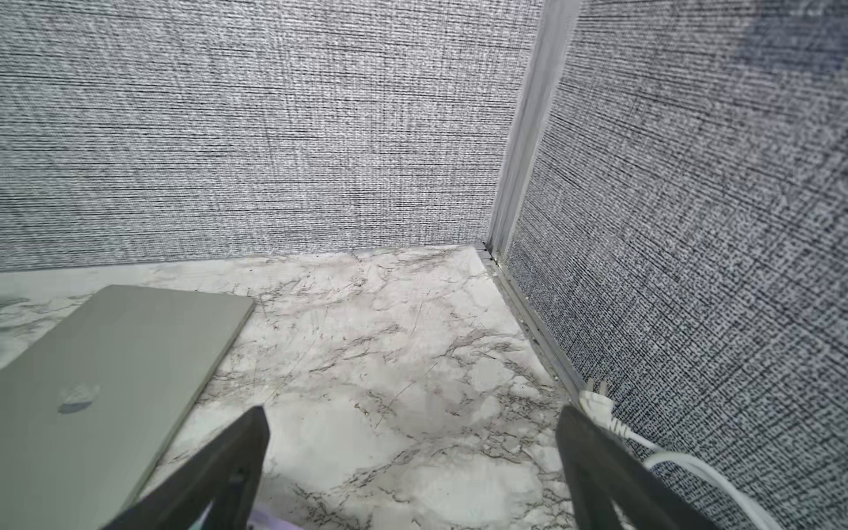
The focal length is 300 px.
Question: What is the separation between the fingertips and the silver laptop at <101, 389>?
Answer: 15.8 in

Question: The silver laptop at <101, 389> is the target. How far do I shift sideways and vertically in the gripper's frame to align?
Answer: left 13.0 in, down 6.6 in

